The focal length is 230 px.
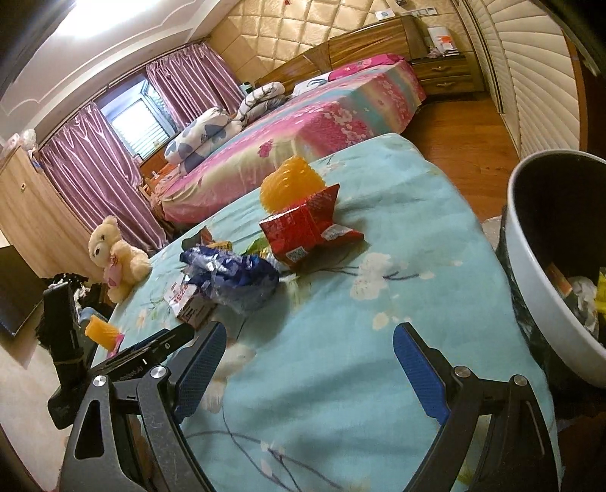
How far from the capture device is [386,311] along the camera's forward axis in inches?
5.68

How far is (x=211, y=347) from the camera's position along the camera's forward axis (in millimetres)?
94

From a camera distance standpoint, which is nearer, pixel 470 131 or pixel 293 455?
pixel 293 455

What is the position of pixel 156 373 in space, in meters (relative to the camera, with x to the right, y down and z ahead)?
(-0.055, 0.040, 0.066)

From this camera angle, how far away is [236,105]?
8.185 ft

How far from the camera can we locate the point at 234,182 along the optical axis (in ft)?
2.799

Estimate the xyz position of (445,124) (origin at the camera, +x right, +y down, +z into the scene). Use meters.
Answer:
(0.906, -0.913, 1.166)

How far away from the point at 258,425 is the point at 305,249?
13.8cm

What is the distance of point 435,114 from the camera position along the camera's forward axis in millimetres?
1312

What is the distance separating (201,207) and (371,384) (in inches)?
50.07

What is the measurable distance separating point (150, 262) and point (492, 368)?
0.723 meters

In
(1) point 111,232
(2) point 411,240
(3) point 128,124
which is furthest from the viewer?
(3) point 128,124

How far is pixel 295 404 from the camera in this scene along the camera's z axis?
13.2 cm

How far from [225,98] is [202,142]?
5.103 ft

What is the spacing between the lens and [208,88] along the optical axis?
2167 mm

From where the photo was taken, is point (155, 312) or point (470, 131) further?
point (470, 131)

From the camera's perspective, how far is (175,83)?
1849 mm

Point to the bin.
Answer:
(530,242)
